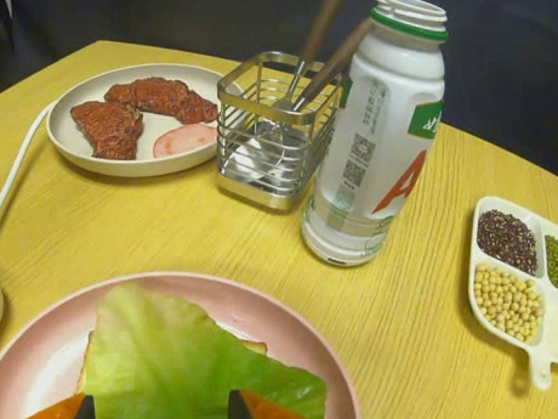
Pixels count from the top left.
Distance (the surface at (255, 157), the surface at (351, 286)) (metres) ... 0.124
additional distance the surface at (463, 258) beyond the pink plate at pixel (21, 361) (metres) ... 0.130
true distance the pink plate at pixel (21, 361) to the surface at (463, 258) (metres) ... 0.315
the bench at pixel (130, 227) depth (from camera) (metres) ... 0.264
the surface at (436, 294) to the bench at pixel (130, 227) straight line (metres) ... 0.227
